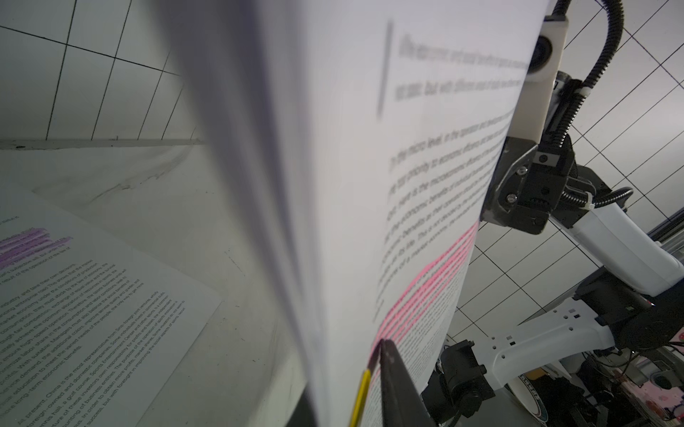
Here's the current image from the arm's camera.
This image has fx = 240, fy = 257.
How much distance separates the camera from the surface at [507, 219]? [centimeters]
19.7 centimeters
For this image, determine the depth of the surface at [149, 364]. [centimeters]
25.5 centimeters
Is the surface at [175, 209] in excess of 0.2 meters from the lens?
yes
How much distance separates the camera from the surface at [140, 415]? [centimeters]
22.6 centimeters
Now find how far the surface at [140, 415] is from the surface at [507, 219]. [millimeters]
373 millimeters
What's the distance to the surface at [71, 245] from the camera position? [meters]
0.282 meters
